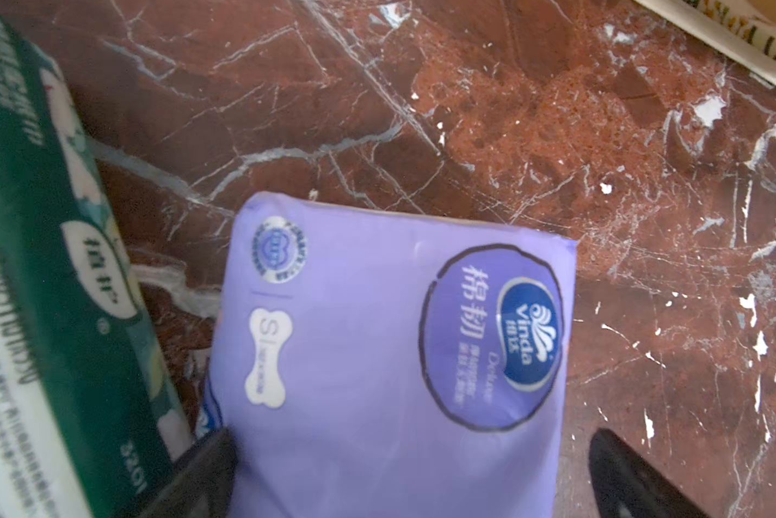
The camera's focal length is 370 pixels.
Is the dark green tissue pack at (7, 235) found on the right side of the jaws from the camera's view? no
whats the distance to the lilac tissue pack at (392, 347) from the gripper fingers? 28 mm
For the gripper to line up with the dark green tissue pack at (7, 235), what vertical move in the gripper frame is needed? up 54 mm
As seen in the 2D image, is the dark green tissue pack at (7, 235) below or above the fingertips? above
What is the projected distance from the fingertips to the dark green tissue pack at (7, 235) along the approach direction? 9 mm
